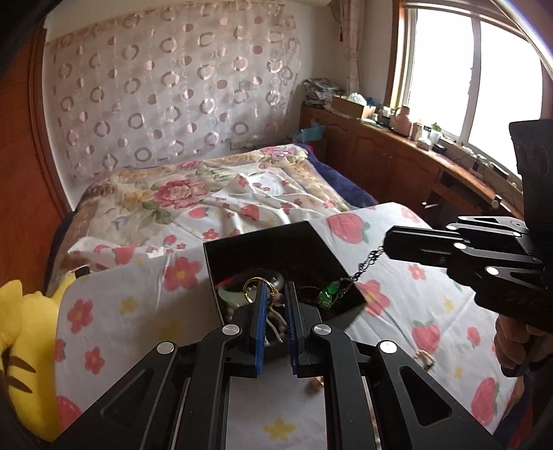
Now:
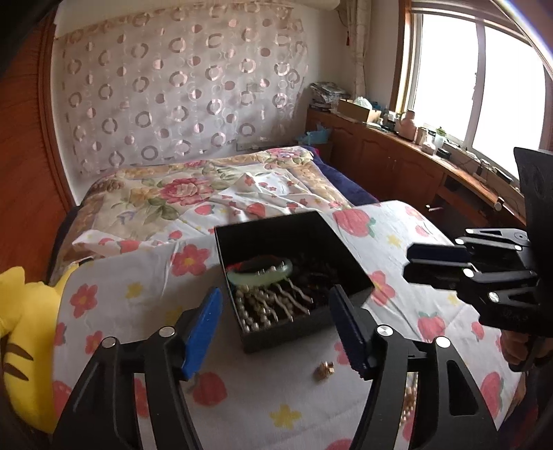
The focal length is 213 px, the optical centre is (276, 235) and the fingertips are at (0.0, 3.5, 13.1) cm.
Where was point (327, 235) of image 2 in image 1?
[318, 246]
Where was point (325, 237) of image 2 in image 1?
[316, 248]
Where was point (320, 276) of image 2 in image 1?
[312, 288]
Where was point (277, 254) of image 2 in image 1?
[268, 268]
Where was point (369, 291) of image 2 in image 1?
[364, 303]
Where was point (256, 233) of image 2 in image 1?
[246, 245]
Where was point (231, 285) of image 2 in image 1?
[221, 302]
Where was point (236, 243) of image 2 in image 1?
[227, 256]
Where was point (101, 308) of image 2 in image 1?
[97, 324]
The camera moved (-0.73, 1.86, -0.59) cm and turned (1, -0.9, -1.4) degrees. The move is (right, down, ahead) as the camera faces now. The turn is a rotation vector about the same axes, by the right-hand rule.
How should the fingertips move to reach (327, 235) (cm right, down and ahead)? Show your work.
In image 1: (318, 246)
Lens distortion: small
With the camera's turn undone = (318, 246) rotated by (-1, 0.9, 1.4) degrees = (321, 251)
Shift in y = 251 - 235 = 16 px
Pixels from centre = 251 - 235 = 16 px
Depth = (focal length * move down - pixels from centre * move ahead) / shift = (213 * 1.86 - 16 * (-0.59)) / 16 = (396.18 - (-9.44)) / 16 = 405.62 / 16 = 25.4 cm
Right of the camera = (x - centre x) * depth / focal length = (327 - 276) * 25.4 / 213 = 6.1 cm
Down from the camera = (y - centre y) * depth / focal length = (235 - 235) * 25.4 / 213 = 0.0 cm
Offset = (right, down, depth) - fingertips = (6.1, 0.0, 25.4) - (0.0, 3.5, 13.1) = (6.1, -3.5, 12.3) cm
Would closing now pinch that exact spot? no
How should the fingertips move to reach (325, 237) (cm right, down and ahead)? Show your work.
In image 1: (316, 248)
Lens distortion: small
With the camera's turn undone = (316, 248) rotated by (-1, 0.9, 1.4) degrees = (319, 253)
Shift in y = 253 - 237 = 16 px
Pixels from centre = 253 - 235 = 18 px
Depth = (focal length * move down - pixels from centre * move ahead) / shift = (213 * 1.86 - 18 * (-0.59)) / 16 = (396.18 - (-10.62)) / 16 = 406.8 / 16 = 25.4 cm
Right of the camera ≈ 6.0 cm
Down from the camera ≈ 0.2 cm
Offset = (right, down, depth) - fingertips = (6.0, 0.2, 25.4) - (0.0, 3.5, 13.1) = (6.0, -3.3, 12.3) cm
Would closing now pinch that exact spot? no
